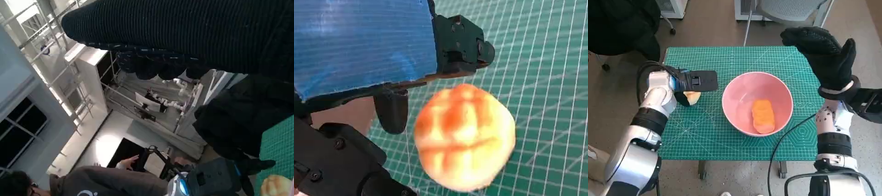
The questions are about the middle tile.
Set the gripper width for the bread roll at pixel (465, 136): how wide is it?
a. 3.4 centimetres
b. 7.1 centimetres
b
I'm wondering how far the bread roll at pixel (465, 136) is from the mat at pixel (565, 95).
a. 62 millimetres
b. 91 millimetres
b
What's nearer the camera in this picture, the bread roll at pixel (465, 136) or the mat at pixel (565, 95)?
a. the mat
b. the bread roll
b
